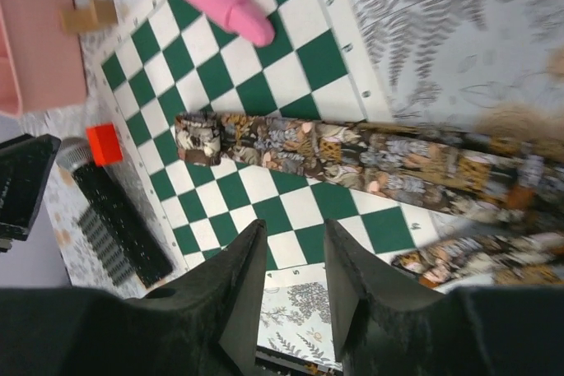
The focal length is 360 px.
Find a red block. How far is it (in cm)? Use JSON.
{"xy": [102, 137], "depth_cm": 45.1}
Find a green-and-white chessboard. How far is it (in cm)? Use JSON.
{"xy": [175, 67], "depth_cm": 37.1}
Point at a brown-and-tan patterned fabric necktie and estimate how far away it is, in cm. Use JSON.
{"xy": [553, 190], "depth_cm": 21.4}
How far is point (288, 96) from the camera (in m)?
0.310
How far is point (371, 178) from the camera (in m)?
0.282
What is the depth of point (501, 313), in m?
0.032
